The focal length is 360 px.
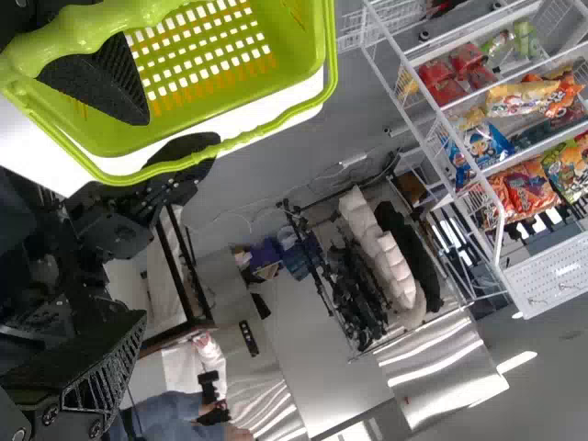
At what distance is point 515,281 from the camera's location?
4.496 feet

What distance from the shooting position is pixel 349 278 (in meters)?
3.07

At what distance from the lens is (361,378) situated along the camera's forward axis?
467.6cm

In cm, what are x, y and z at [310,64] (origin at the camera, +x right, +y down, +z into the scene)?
(1.9, -16.0, 37.7)

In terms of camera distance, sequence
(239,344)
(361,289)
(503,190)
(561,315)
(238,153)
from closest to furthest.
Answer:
(503,190), (238,153), (361,289), (239,344), (561,315)

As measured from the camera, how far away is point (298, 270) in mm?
4289

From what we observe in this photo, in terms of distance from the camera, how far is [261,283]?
16.438 feet

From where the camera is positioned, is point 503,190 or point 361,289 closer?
point 503,190

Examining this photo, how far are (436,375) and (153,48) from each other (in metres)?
3.79

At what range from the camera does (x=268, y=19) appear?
1.287 ft

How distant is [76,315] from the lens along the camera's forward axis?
0.35 m

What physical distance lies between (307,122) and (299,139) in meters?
0.17

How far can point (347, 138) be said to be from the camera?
2.85 meters

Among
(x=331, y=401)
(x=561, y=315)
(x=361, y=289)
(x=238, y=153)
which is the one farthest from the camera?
(x=561, y=315)

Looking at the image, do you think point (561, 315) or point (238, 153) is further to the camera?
point (561, 315)

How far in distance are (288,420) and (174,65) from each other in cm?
375.9

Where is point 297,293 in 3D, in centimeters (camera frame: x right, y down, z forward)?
(5.4, 105.2, 496.6)

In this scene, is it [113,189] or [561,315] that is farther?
[561,315]

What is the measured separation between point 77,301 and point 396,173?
12.222ft

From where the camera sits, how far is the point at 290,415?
3488mm

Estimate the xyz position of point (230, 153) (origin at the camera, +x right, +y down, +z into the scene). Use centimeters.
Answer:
(-41.9, -41.9, 239.7)

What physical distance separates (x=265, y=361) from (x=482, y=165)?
9.617 ft

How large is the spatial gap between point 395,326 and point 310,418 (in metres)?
2.10
